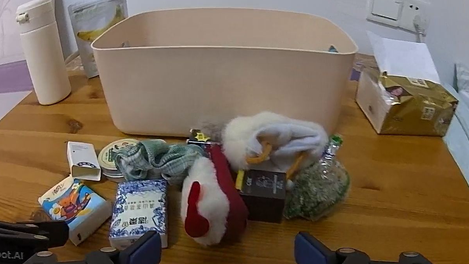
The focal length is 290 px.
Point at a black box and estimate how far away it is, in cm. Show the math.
Location: (261, 189)
Opposite edges: (257, 220), (263, 171)
Apparent span = sqrt((263 - 257)**2 + (220 - 171)**2) = 49 px
True span ~ 4.3 cm
Distance from the camera = focal length * true span / apparent span = 290 * 4.3 / 49 = 25.4 cm
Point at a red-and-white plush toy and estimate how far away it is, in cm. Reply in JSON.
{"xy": [214, 212], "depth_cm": 19.6}
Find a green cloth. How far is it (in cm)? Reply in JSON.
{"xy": [151, 159], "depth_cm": 22.2}
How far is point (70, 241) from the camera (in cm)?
22.8
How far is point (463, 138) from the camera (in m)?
0.364
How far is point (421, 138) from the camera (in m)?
0.357
